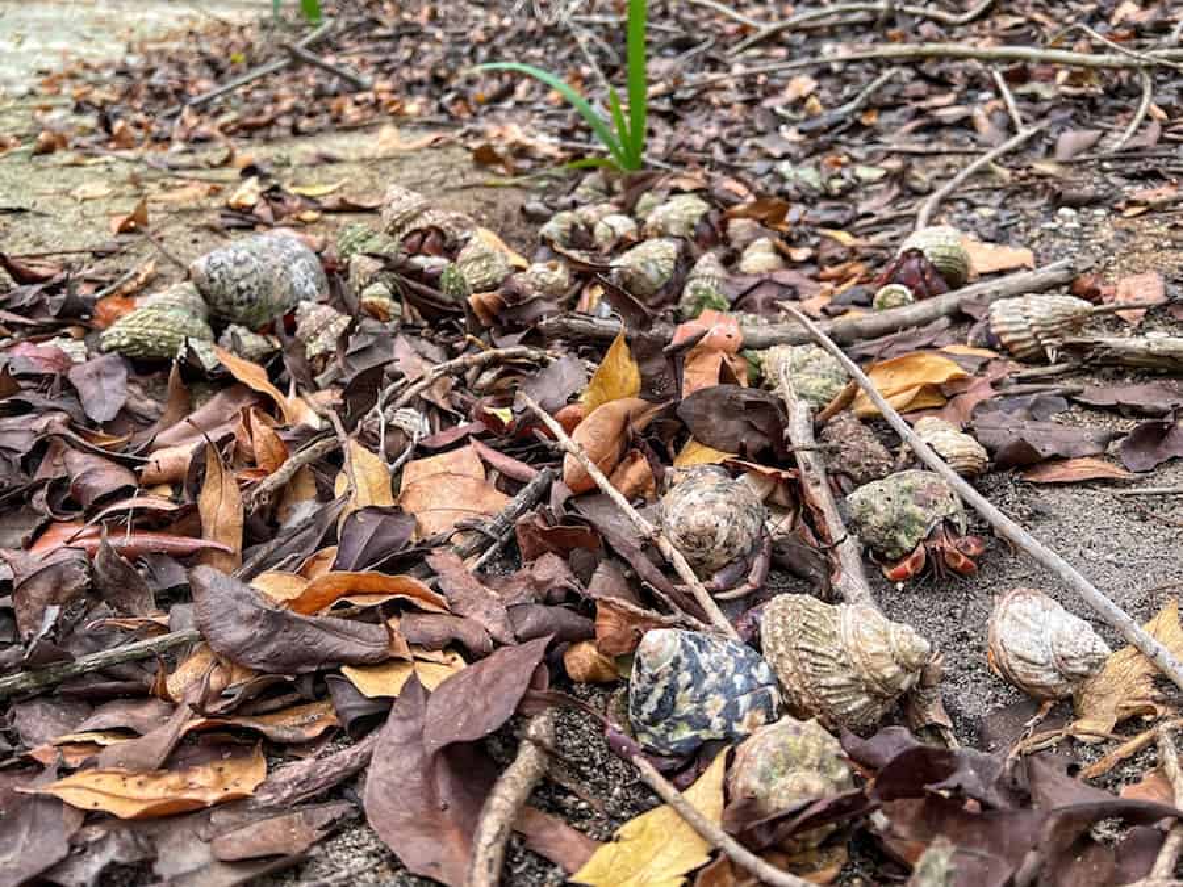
Input: What length does the curled dry leaf at (x=162, y=787) have?
Output: My estimate is 2.7 inches.
Input: width check, the hermit crab shell at (x=840, y=659) vs 0.7 inches: is it wider
Write 1 for yes and 0 for no.
Output: 1
Input: How far is it from the long thin stick at (x=636, y=519) over to the curled dry leaf at (x=162, y=787)?
Output: About 6.9 inches.
Input: What's the camera depth reading for the curled dry leaf at (x=162, y=787)?
Output: Roughly 18.0 inches from the viewpoint.
